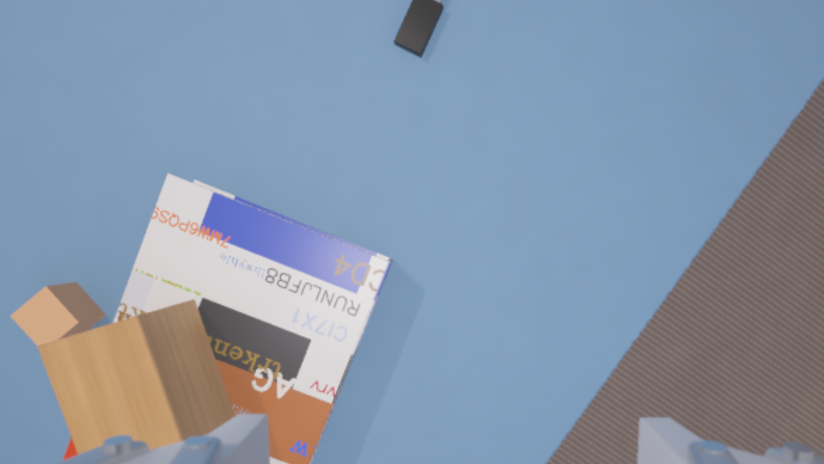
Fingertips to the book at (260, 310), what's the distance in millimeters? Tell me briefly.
190 mm from the fingertips.
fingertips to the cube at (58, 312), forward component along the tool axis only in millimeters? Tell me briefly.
That'd be 162 mm.
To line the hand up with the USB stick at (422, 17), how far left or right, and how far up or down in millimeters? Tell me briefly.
17 mm left and 164 mm up should do it.
